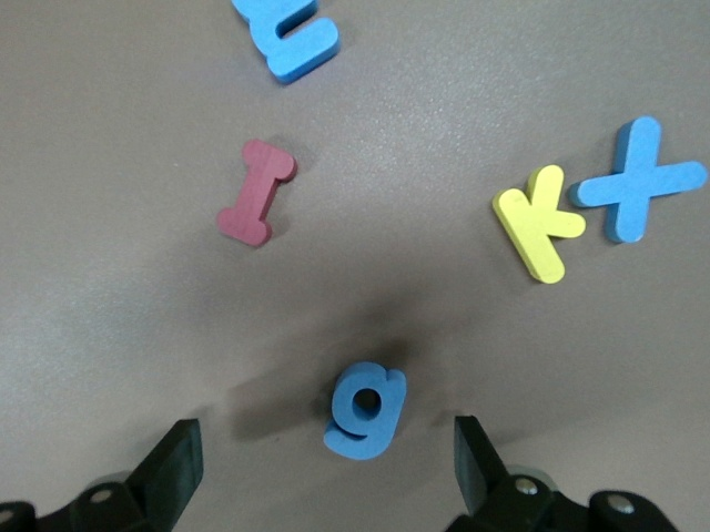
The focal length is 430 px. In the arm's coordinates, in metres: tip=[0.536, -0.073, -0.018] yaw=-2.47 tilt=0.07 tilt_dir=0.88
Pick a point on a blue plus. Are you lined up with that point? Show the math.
Blue plus: at (637, 180)
Going straight down, the gripper lands at: (329, 423)
Error right in the picture ≈ 0.098 m
Error up in the picture ≈ 0.088 m
Picture right, in the arm's axes = (cos(yaw), sin(yaw)) = (cos(-2.47), sin(-2.47)) = (-0.783, -0.622)
Picture up, in the arm's axes = (-sin(yaw), cos(yaw)) = (0.622, -0.783)
Move = error right × picture right + error up × picture up = 0.098 × (-0.783, -0.622) + 0.088 × (0.622, -0.783) = (-0.022, -0.130) m
Target = tip + move = (0.536, -0.073) + (-0.022, -0.130) = (0.514, -0.203) m
Distance to move = √((-0.022)² + (-0.130)²) = 0.132 m
Lined up (within 0.02 m)? 0.132 ≥ 0.02, so no
